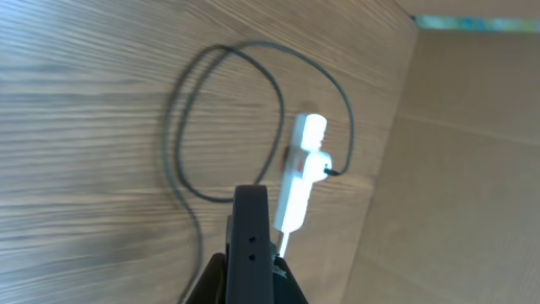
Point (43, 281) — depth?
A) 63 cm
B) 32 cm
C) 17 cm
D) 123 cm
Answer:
B)
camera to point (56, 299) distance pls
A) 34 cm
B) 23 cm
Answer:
A)
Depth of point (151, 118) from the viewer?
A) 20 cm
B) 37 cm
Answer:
B)
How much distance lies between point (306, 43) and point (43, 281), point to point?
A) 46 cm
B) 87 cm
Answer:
A)
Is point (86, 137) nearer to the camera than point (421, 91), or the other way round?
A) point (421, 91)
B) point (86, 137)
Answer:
B)
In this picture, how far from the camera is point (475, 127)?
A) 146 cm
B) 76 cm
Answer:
B)
